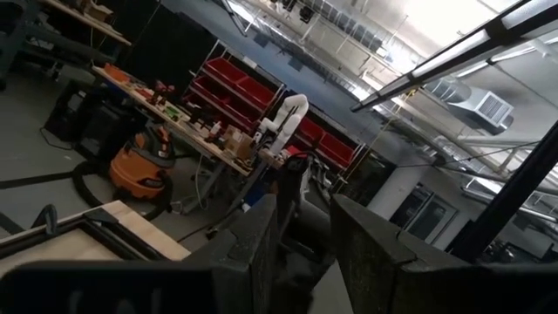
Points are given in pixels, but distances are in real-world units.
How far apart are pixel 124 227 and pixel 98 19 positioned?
149.28 inches

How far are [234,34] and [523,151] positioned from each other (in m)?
4.650

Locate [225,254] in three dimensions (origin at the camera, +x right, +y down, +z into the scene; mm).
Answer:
(-12, 21, 62)

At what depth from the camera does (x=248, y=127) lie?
3.876 metres

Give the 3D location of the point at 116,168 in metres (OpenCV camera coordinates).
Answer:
(-1.434, 0.082, 2.442)

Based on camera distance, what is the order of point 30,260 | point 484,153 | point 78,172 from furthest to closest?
point 484,153 → point 78,172 → point 30,260

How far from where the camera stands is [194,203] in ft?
9.993

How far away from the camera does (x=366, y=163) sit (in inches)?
195.30

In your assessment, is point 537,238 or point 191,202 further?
point 537,238

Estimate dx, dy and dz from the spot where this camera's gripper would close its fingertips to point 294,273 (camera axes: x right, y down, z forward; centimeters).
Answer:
(0.6, 12.0, 23.3)

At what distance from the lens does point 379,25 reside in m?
3.515

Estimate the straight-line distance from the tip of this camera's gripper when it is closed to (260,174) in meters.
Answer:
2.775

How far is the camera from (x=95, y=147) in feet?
8.727

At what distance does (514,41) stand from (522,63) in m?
1.781

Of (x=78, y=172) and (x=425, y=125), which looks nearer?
(x=78, y=172)

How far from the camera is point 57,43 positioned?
3123 mm

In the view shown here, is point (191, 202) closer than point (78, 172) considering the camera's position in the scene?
No

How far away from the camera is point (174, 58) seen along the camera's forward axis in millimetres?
4296

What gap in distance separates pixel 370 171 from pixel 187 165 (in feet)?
10.026

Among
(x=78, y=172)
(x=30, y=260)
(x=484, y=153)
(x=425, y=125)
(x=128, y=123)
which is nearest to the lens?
(x=30, y=260)

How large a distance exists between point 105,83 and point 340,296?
11.698 ft

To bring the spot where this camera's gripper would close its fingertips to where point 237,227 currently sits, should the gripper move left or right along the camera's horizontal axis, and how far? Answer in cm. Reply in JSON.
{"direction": "left", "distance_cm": 2.2}

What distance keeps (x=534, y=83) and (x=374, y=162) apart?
2.440m

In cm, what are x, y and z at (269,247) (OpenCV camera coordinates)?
(-0.3, 2.7, 8.6)

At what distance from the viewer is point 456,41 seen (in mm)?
1885

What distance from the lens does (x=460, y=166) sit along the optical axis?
4.708 meters

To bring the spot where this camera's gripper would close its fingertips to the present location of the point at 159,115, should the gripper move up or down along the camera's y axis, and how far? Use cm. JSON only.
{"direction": "up", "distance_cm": 45.1}
